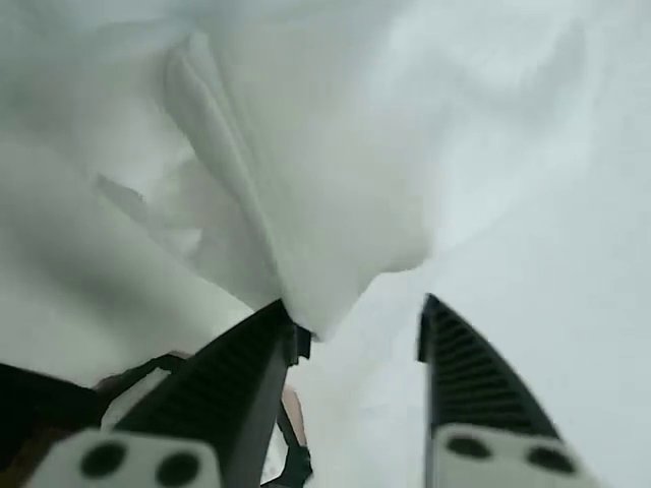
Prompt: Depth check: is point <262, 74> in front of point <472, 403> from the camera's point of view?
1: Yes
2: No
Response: 2

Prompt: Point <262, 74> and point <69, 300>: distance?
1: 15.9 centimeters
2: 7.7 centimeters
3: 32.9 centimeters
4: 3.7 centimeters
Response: 1

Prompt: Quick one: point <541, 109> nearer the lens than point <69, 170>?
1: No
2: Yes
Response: 2

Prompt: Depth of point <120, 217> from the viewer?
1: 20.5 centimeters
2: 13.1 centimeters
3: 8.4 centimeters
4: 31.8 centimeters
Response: 1

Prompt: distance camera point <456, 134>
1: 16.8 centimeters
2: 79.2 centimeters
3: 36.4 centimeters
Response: 1

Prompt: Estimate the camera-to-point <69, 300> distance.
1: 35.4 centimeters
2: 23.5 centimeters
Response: 2

